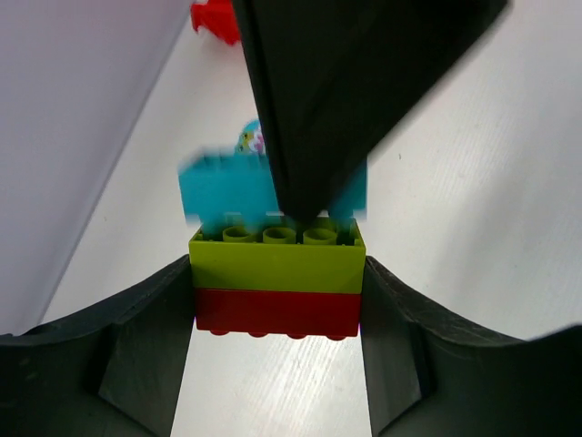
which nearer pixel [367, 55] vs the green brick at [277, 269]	pixel [367, 55]
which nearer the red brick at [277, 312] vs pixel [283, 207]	pixel [283, 207]
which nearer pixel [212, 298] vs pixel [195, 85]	pixel [212, 298]
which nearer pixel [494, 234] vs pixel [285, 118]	pixel [285, 118]
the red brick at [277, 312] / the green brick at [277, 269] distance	1.9 cm
